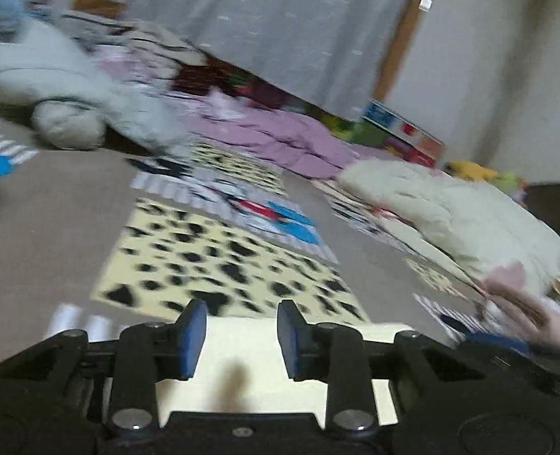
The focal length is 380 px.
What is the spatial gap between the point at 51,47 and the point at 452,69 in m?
1.829

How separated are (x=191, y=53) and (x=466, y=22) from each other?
4.735ft

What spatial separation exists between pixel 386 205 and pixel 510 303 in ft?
1.835

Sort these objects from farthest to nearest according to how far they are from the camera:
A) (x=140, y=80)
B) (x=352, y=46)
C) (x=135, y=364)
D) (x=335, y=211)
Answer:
1. (x=352, y=46)
2. (x=140, y=80)
3. (x=335, y=211)
4. (x=135, y=364)

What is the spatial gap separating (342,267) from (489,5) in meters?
1.961

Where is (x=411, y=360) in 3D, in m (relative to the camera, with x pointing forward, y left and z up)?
(0.085, -0.033, -0.033)

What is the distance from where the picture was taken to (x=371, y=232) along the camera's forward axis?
3.108 ft

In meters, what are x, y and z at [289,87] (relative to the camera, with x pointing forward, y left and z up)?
(1.553, -0.050, 0.607)

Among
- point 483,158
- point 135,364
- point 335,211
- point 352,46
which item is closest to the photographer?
point 135,364

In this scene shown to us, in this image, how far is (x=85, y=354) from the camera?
0.081 metres

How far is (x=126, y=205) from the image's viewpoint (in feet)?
1.434

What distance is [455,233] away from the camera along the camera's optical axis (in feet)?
3.128

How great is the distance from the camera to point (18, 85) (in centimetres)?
45.4

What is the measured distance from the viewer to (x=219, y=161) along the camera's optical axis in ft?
3.006

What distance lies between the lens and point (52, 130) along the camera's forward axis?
1.557ft

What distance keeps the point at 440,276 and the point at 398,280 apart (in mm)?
233

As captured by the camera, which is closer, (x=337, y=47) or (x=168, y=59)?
(x=168, y=59)

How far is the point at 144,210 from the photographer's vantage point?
1.481 feet

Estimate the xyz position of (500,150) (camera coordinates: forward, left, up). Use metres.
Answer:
(1.802, -1.238, 0.420)

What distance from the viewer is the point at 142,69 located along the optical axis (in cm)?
110.1

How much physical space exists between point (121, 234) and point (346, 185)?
36.15 inches

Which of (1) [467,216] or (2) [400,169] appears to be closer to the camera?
(1) [467,216]

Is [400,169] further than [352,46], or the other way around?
[352,46]
